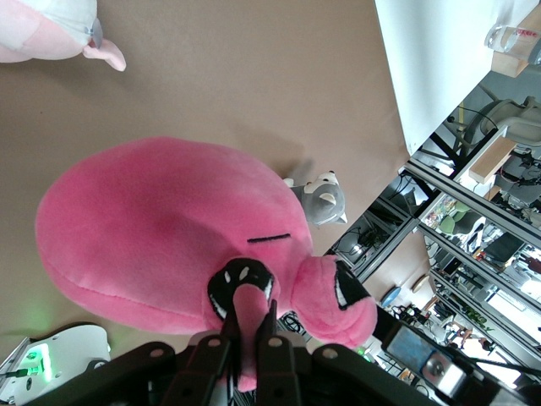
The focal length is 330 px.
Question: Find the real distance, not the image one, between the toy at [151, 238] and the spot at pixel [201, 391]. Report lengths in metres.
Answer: Approx. 0.103 metres

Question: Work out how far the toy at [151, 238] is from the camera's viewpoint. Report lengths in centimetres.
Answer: Approx. 17.4 centimetres

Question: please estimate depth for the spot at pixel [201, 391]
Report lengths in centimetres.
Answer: Approx. 8.7 centimetres

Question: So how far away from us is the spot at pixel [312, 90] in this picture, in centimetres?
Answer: Approx. 71.3 centimetres

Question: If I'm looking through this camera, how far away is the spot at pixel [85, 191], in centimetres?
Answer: Approx. 18.0 centimetres

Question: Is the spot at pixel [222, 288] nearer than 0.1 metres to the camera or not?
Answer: No

